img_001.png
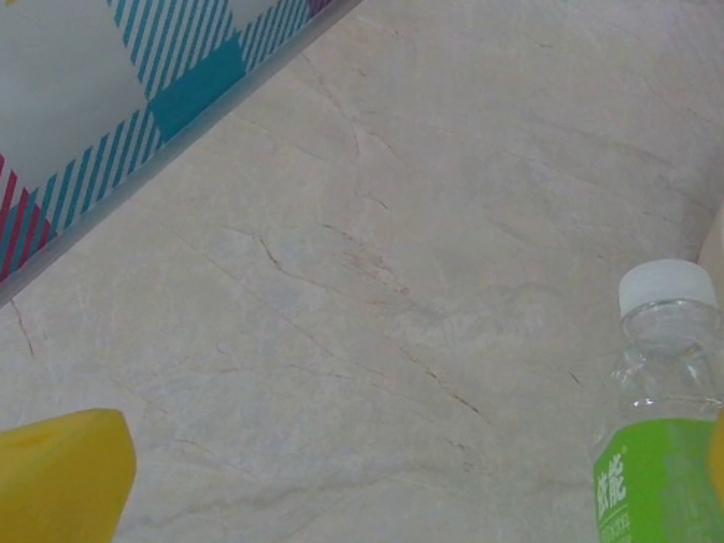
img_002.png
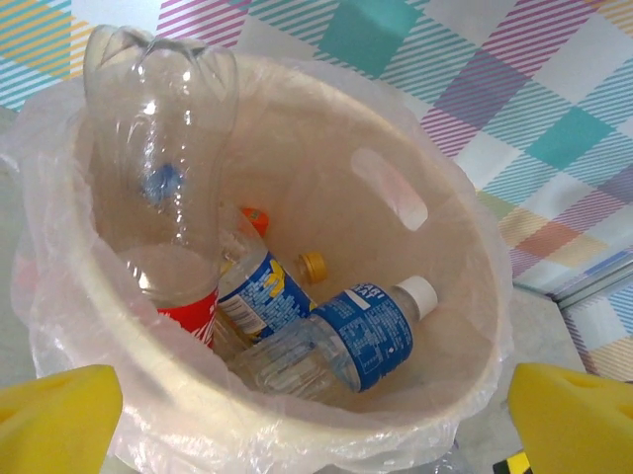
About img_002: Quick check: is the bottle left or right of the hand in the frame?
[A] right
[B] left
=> A
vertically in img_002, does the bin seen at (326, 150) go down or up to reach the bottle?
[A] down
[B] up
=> A
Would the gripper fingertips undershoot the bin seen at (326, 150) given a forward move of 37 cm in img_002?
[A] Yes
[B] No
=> B
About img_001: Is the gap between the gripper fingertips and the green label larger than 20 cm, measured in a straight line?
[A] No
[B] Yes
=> A
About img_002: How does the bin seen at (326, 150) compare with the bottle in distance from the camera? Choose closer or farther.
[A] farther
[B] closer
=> A
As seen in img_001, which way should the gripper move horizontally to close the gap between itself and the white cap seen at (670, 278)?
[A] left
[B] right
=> B
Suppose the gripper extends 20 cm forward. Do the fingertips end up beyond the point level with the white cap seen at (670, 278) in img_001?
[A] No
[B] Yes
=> B
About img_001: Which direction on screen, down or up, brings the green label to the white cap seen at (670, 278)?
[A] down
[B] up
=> B
